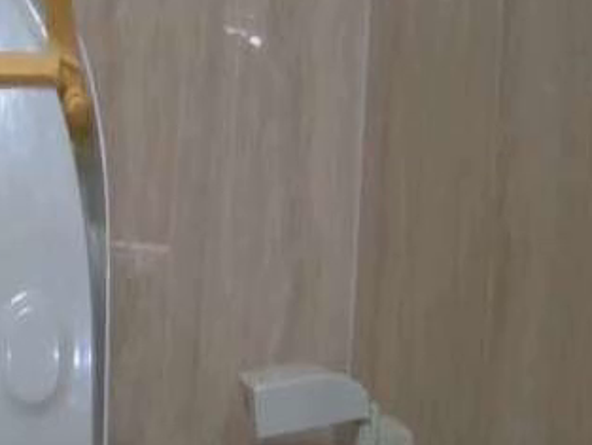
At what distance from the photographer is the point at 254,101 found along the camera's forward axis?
72.6 centimetres

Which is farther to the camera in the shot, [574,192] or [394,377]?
[394,377]

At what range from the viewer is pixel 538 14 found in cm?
57.0

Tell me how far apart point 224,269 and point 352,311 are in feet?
0.494

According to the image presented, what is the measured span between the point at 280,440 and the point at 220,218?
0.643ft

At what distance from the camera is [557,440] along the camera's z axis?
1.632 feet

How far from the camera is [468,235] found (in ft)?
2.092

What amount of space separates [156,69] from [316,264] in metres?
0.246

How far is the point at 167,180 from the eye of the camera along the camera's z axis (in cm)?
68.3

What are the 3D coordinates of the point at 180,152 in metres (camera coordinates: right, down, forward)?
(-0.131, -0.059, 0.692)

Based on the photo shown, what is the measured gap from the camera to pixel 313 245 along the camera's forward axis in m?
0.716

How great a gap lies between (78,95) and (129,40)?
35.3 cm

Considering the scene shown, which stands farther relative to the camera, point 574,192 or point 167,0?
point 167,0

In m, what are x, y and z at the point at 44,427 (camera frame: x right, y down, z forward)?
(-0.125, 0.076, 0.286)

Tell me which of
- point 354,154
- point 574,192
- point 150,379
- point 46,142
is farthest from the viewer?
point 354,154

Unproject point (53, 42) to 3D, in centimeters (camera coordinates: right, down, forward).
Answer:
(-14.9, -8.4, 37.0)

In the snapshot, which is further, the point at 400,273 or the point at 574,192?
the point at 400,273

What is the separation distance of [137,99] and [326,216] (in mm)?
236

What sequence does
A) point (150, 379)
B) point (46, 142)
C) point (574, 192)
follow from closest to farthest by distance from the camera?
1. point (46, 142)
2. point (574, 192)
3. point (150, 379)

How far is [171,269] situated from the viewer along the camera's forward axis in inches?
26.39

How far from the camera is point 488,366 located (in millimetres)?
582

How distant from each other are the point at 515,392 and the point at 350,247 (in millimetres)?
233

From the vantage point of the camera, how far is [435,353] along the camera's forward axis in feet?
2.137
